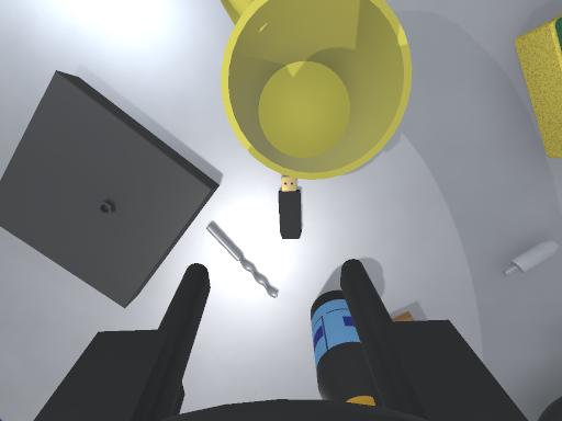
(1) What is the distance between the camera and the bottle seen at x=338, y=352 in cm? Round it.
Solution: Maybe 18 cm.
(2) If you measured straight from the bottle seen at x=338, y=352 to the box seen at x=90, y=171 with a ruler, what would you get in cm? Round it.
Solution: roughly 22 cm
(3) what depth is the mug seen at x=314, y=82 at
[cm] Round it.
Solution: Maybe 20 cm.
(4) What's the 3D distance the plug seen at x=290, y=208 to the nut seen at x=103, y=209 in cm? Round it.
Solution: Looks like 15 cm.
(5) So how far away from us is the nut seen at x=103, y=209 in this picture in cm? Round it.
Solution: Its depth is about 21 cm.
